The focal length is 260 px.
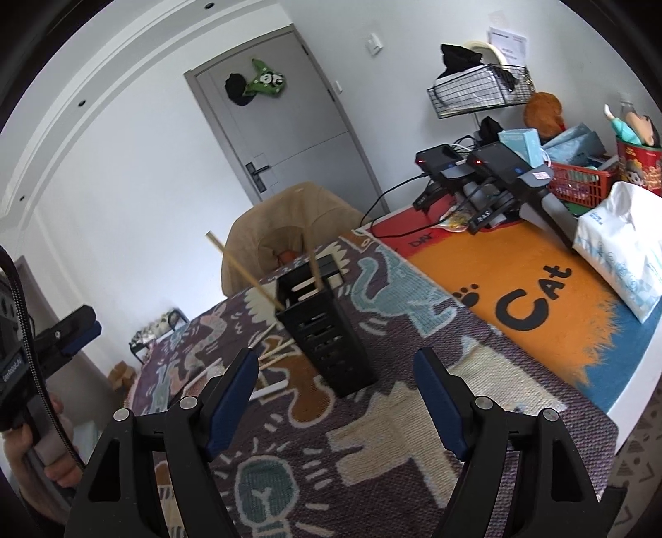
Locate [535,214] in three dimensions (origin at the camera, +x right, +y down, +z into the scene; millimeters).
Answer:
(291, -103, 275)

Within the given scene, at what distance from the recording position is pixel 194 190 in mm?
1532

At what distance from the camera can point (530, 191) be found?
0.241 m

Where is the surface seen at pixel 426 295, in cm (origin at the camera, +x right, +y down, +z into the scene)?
(11.7, 1.3, 31.1)

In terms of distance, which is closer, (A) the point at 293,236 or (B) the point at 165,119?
(A) the point at 293,236

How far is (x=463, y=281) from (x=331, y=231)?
465mm

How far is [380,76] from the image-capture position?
860 mm

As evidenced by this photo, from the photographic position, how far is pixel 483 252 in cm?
34.1

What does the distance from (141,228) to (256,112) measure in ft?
4.018

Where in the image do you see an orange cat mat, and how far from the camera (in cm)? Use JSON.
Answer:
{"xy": [533, 301], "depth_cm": 22.7}

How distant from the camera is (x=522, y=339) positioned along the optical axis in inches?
7.92

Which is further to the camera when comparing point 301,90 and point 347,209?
point 301,90

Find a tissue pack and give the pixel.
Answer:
(621, 244)

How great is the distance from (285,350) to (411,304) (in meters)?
0.189

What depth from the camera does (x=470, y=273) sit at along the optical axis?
0.320m

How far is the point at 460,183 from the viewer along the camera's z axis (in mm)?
384

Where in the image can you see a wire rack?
(480, 91)

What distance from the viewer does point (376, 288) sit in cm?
38.0

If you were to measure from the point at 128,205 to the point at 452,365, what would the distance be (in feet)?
7.211
